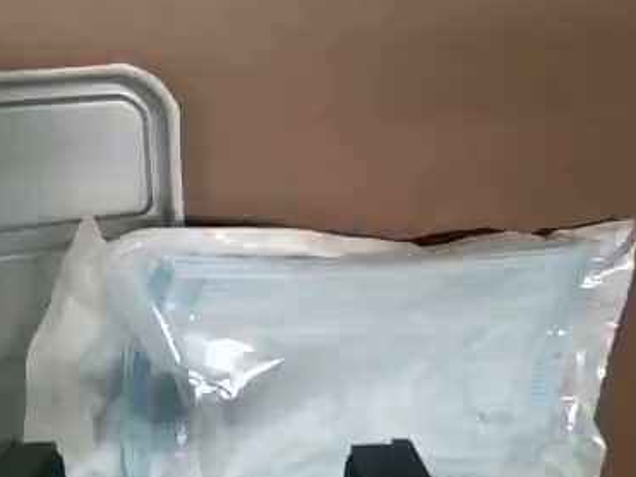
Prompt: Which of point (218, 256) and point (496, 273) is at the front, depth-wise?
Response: Comparing how far point (218, 256) and point (496, 273) are from the camera, the nearer is point (218, 256).

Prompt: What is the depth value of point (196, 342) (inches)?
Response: The image puts point (196, 342) at a depth of 7.7 in.

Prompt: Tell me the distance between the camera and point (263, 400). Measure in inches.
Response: Relative to the camera, point (263, 400) sits at a depth of 8.3 in.

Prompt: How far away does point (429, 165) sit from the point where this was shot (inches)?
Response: The z-distance from the camera to point (429, 165) is 9.8 in.

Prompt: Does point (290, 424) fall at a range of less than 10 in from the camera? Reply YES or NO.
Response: YES

